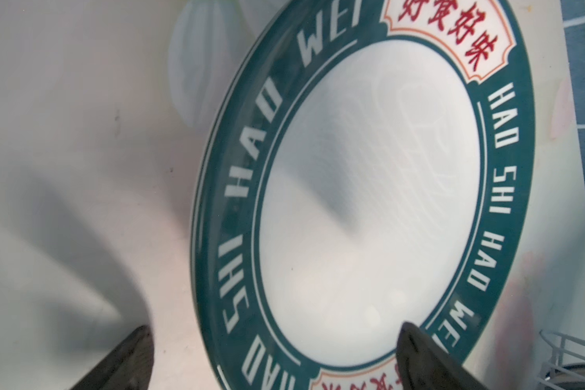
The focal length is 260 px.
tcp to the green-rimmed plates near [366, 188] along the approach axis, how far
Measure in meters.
0.048 meters
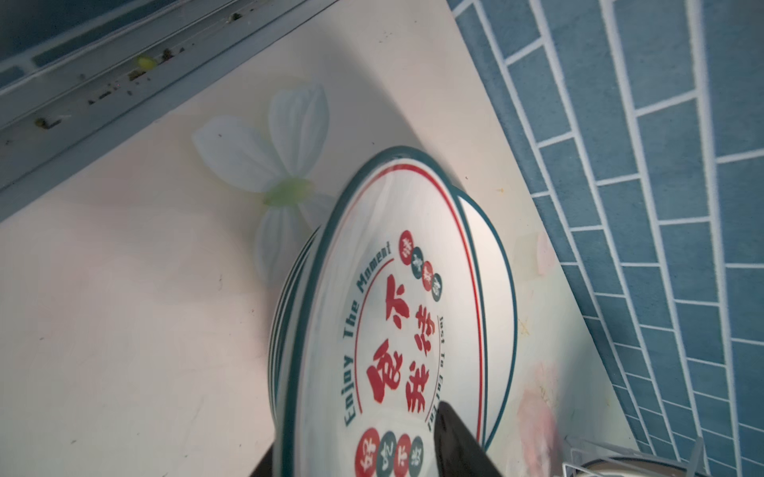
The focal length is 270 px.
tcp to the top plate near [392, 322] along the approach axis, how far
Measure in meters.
0.074 meters
